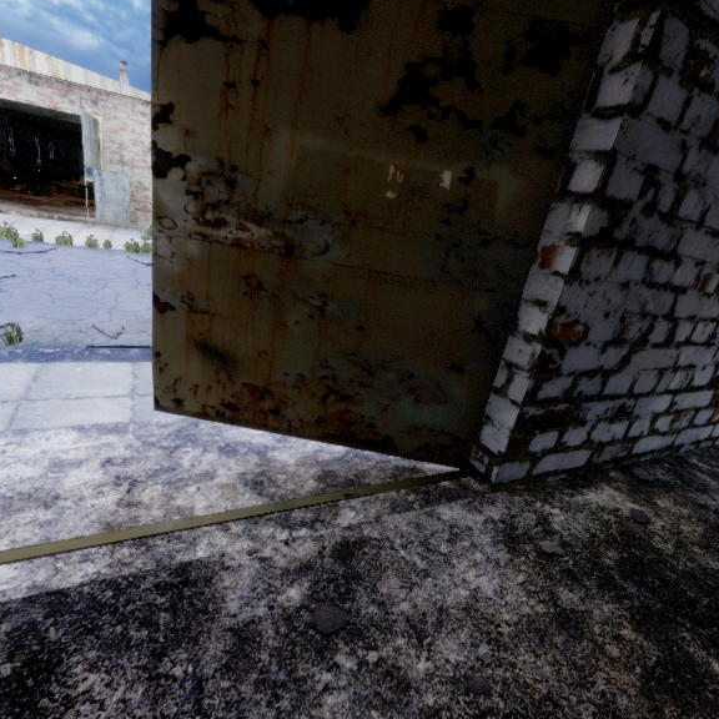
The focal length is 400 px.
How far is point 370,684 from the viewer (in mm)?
1760

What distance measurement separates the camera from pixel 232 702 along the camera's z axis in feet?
5.26

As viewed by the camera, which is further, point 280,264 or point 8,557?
point 280,264

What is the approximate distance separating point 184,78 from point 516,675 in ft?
12.9

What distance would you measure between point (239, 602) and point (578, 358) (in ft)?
9.21

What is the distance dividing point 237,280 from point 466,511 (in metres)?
2.47

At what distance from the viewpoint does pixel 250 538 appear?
2.41m

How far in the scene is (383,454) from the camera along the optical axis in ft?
12.2

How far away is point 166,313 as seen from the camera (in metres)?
3.18

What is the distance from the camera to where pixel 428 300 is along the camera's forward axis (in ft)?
9.92

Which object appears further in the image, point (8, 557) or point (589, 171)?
point (589, 171)

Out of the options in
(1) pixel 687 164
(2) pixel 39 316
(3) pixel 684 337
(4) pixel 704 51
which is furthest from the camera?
(2) pixel 39 316

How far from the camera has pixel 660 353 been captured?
361 centimetres

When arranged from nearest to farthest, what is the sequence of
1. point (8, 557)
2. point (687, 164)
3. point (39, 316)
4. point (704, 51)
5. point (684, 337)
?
point (8, 557)
point (704, 51)
point (687, 164)
point (684, 337)
point (39, 316)

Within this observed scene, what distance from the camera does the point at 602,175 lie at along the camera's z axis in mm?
2455

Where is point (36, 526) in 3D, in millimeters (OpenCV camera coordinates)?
(-1870, 965, 2265)

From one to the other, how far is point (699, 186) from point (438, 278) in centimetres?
196

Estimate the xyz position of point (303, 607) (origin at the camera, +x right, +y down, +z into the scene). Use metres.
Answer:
(-0.29, 1.28, 2.05)

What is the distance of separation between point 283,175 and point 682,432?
4893 mm

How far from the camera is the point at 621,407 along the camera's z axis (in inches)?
145

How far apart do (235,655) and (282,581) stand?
44 centimetres

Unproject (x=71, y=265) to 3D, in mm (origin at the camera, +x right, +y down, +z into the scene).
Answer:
(-6939, -2270, 9449)
